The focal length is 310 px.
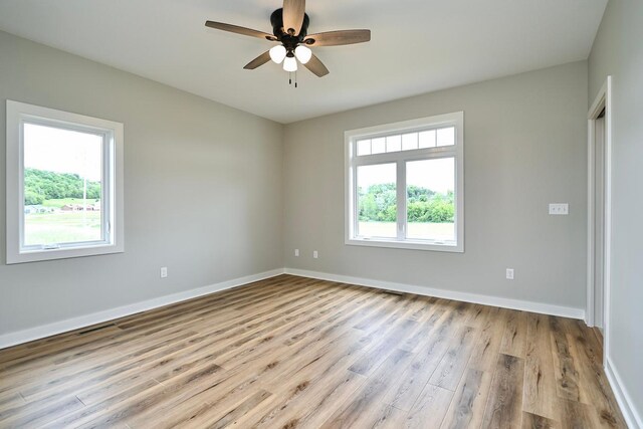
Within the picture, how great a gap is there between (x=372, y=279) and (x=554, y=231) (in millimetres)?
2398

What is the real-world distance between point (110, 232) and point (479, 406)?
3.83 m

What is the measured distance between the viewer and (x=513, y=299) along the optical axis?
3654mm

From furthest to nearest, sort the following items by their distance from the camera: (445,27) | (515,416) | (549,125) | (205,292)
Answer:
(205,292) → (549,125) → (445,27) → (515,416)

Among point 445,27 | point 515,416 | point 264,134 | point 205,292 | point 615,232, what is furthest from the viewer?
point 264,134

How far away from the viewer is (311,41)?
2.40 m

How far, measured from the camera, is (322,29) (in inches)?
107

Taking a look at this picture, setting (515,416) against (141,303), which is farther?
(141,303)

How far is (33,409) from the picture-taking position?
187 cm

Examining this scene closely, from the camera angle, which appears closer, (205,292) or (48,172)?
(48,172)

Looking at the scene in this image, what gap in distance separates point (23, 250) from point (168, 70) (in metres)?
2.31

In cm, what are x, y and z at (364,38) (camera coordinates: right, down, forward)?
(33, -134, 233)

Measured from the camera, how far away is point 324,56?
3166 millimetres

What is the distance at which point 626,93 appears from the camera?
194 centimetres

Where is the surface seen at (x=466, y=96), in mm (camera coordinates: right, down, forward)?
(1868, -1513, 3938)

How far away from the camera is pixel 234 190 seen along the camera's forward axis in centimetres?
484

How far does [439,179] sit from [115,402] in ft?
13.4

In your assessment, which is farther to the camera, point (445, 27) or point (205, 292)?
point (205, 292)

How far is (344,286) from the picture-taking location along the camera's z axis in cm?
478

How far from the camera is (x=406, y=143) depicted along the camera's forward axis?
452cm

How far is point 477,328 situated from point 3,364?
4.13 metres

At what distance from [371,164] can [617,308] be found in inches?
132

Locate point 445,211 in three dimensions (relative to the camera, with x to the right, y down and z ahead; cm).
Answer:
(169, -4, 416)
